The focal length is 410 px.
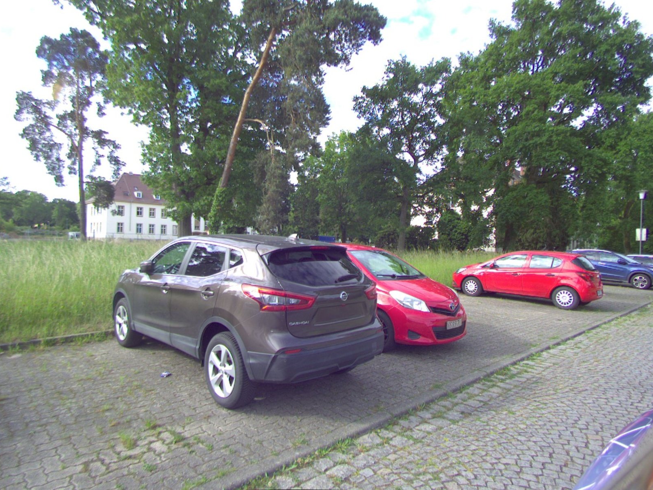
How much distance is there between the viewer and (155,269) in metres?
5.00

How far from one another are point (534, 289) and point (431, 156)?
3060 centimetres

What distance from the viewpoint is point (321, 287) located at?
4115 mm

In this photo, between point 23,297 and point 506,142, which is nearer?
point 23,297

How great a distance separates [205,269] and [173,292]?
1.48ft

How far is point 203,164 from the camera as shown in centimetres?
2977

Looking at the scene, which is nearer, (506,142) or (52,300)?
(52,300)

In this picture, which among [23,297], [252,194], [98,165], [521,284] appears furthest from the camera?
[98,165]

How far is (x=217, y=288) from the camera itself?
379cm

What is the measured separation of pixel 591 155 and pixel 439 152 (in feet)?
40.6

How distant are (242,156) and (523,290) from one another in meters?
22.9

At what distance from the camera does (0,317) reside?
5.55m

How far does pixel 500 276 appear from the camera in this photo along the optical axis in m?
12.3

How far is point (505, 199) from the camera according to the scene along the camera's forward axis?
40.5m

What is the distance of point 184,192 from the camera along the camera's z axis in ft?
103

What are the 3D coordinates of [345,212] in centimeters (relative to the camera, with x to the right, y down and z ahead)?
(282, -479, 6112)

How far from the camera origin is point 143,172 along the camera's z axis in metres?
31.1

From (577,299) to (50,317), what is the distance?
11834 millimetres

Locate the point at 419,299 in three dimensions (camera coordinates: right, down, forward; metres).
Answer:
(1.30, 0.74, 5.79)

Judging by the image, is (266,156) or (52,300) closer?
(52,300)

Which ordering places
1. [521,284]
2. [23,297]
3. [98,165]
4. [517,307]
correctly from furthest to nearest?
[98,165], [521,284], [517,307], [23,297]

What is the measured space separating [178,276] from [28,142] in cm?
4460

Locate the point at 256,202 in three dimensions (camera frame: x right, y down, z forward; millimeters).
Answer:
(-5603, -3242, 31868)
